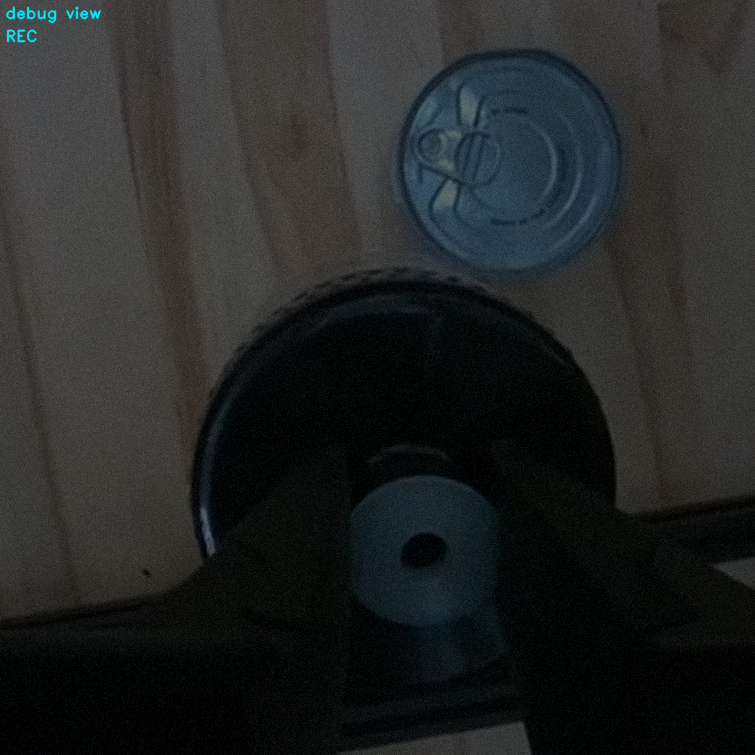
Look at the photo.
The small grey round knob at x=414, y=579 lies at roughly 9 centimetres from the camera.
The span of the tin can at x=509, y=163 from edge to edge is 8 centimetres.
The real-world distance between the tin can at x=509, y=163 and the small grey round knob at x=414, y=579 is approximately 22 centimetres.
